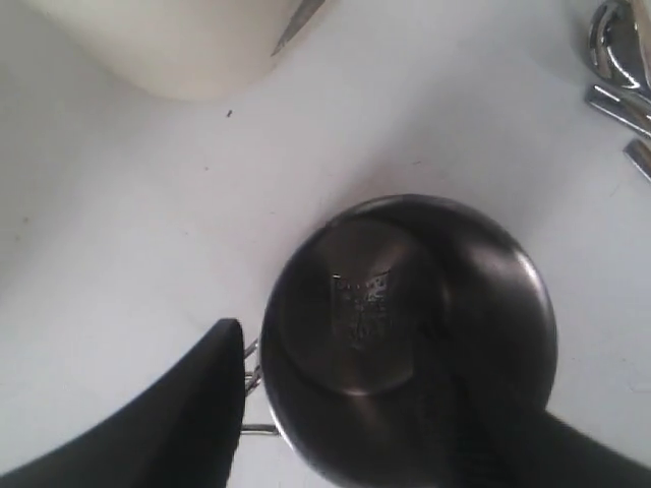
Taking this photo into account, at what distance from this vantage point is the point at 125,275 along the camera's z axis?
0.20 metres

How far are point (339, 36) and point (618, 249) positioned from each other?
0.507 feet

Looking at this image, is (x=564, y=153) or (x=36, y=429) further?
(x=564, y=153)

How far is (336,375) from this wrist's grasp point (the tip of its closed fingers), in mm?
84

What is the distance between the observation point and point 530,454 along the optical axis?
0.07m

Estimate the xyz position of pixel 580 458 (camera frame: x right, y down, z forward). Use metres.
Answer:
(0.033, 0.031, 0.066)

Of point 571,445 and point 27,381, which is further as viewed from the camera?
point 27,381

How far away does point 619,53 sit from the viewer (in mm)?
219

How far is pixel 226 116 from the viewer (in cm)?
20.6

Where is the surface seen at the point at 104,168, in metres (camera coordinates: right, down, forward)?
(-0.087, -0.021, 0.199)

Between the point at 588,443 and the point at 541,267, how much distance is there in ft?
0.52

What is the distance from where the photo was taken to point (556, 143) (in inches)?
8.79

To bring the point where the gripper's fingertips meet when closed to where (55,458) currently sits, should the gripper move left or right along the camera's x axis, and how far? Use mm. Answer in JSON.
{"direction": "left", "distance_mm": 37}

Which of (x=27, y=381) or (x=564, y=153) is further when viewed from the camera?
(x=564, y=153)

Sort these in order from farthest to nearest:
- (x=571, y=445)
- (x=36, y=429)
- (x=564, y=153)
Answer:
(x=564, y=153)
(x=36, y=429)
(x=571, y=445)

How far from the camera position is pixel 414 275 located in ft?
0.66

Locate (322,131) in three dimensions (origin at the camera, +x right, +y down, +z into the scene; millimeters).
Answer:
(-1, -38, 210)

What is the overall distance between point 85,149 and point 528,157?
185 millimetres

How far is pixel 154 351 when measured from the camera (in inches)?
7.77

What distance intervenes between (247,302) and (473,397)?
126mm

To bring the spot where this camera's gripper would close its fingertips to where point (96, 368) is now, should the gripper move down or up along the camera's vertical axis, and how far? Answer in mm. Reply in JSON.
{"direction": "down", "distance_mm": 25}

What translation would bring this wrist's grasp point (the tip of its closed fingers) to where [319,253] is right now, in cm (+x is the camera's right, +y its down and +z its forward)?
(-0.3, -1.9, 7.9)

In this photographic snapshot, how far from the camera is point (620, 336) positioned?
0.729 ft

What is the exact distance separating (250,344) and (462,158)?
0.12 meters

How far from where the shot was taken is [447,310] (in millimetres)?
200

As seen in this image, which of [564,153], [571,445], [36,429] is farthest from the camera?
[564,153]

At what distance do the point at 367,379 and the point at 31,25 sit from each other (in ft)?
0.63
